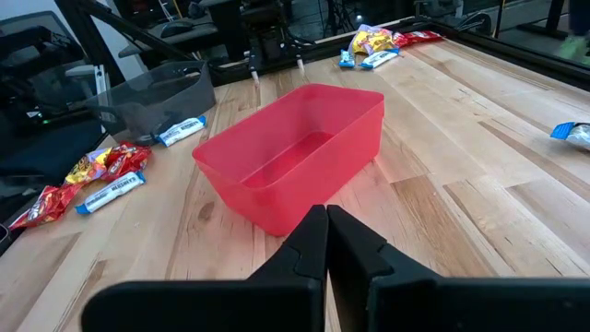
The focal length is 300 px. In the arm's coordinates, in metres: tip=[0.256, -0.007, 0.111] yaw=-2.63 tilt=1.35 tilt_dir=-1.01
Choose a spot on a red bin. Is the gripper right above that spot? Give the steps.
Red bin: pixel (283, 158)
Spot straight below the gripper: below the image
Error right in the image ≈ -0.059 m
Error up in the image ≈ 0.245 m
Image right, in the arm's axes = (cos(yaw), sin(yaw)) = (cos(-2.63), sin(-2.63)) = (-0.872, -0.490)
Image up, in the arm's axes = (-sin(yaw), cos(yaw)) = (0.490, -0.872)
Move = error right · image right + error up · image up = -0.059 · (-0.872, -0.490) + 0.245 · (0.490, -0.872) = (0.171, -0.185) m
New position = tip + move = (0.256, -0.007) + (0.171, -0.185) = (0.427, -0.192) m
Distance to move = √(0.171² + (-0.185)²) = 0.252 m
Lined up (within 0.02 m)? 0.252 ≥ 0.02, so no
